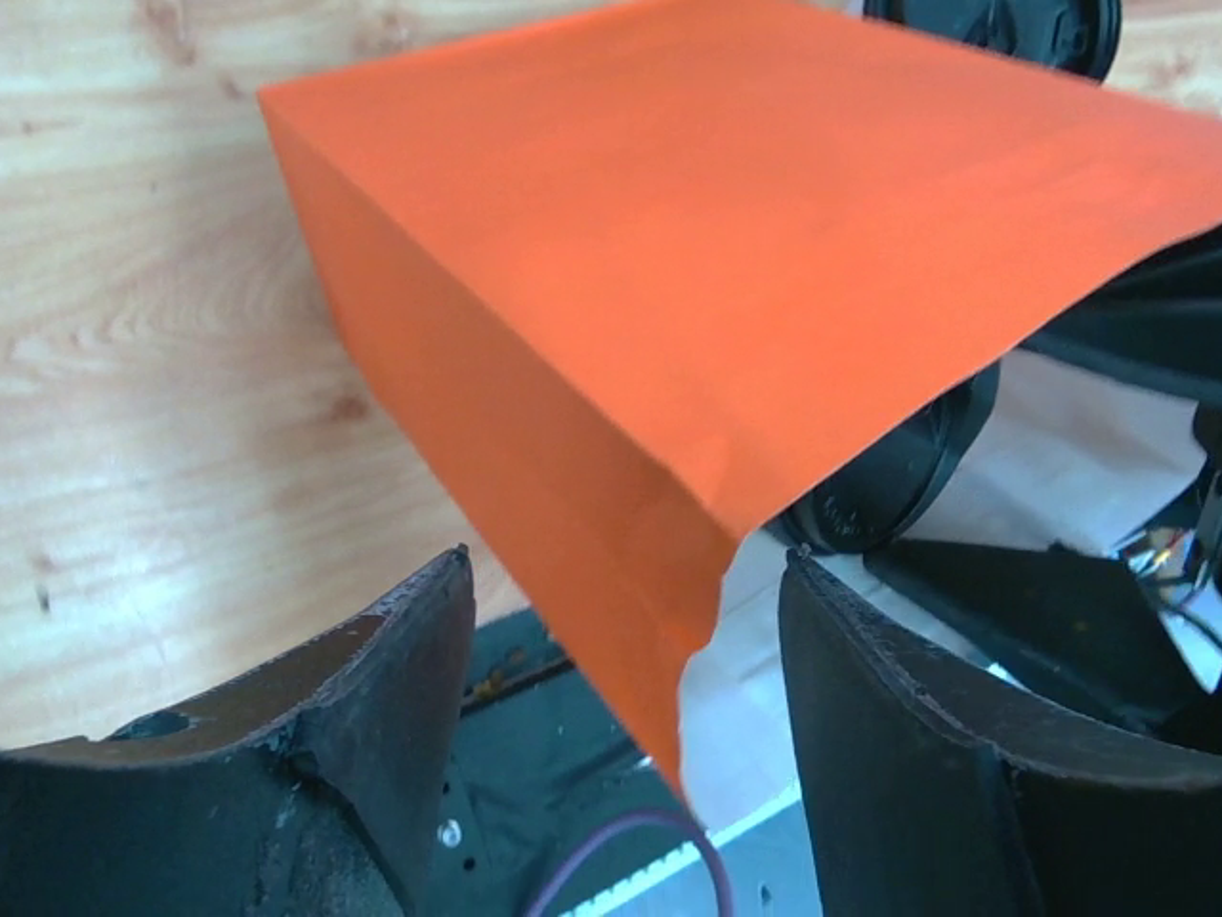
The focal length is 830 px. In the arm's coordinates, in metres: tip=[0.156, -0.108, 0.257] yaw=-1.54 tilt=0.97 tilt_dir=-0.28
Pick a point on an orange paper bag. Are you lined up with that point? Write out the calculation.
Orange paper bag: at (694, 220)
Going straight down, the gripper lands at: (596, 555)
Offset right in the picture ~ 0.030 m
Offset up in the picture ~ 0.074 m
Picture right, in the arm's axes = (cos(yaw), sin(yaw)) = (cos(-1.54), sin(-1.54)) = (0.031, -1.000)
Picture up, in the arm's axes = (-sin(yaw), cos(yaw)) = (1.000, 0.031)
Move = offset right * picture right + offset up * picture up = 0.030 * (0.031, -1.000) + 0.074 * (1.000, 0.031) = (0.075, -0.028) m
New position = tip + move = (0.156, -0.108) + (0.075, -0.028) = (0.231, -0.136) m
Length of the move = sqrt(0.075**2 + (-0.028)**2) = 0.080 m
Lined up (within 0.02 m)? 0.080 >= 0.02, so no
